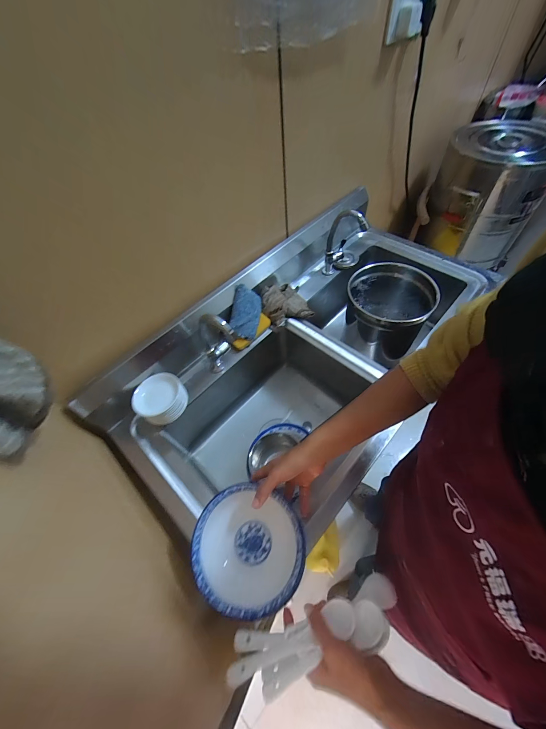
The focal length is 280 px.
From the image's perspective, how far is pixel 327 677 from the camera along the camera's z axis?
0.314 metres

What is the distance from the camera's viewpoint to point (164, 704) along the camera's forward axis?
10.70 inches

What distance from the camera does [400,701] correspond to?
0.288m

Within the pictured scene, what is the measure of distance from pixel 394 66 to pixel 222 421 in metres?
1.047

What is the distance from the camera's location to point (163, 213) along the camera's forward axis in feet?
2.779

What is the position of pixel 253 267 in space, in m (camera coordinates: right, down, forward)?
(-0.050, -0.249, 0.714)

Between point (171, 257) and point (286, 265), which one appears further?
point (171, 257)

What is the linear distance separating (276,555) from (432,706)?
0.215 metres

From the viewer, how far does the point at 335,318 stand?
3.151 feet

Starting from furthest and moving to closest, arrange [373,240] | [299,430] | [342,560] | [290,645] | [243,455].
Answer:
[342,560] > [373,240] > [243,455] > [299,430] > [290,645]

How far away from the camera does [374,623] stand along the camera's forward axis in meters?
0.345

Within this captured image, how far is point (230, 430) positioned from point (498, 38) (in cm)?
162.7

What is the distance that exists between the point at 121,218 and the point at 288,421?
2.699 ft

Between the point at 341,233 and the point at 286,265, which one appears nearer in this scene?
the point at 286,265

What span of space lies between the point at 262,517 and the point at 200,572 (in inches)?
4.46

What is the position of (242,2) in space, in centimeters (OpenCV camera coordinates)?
(-4.0, -47.5, 36.5)

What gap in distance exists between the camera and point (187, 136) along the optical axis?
0.579 m

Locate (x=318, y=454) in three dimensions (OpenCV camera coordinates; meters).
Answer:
(0.067, 0.132, 0.410)

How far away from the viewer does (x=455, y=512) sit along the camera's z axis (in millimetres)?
210

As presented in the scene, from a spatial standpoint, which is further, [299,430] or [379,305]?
[379,305]

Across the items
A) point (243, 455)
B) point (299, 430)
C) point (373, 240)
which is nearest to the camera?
point (299, 430)

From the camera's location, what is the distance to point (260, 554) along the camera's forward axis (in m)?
0.427

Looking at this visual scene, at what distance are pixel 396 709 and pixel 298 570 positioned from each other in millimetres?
149
